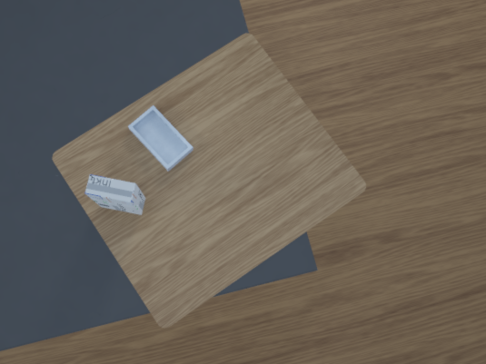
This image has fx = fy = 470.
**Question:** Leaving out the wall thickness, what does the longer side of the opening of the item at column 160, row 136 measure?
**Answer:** 3.0 inches.

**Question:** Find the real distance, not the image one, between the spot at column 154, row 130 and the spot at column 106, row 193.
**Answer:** 5.7 inches.

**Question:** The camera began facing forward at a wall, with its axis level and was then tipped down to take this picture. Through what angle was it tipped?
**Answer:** 75 degrees.

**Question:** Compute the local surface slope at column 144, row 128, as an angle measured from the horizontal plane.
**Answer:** 0 degrees.

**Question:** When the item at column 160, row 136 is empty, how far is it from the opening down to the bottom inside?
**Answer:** 0.3 inches.

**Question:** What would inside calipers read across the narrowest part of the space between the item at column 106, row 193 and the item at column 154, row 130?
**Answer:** 1.9 inches.

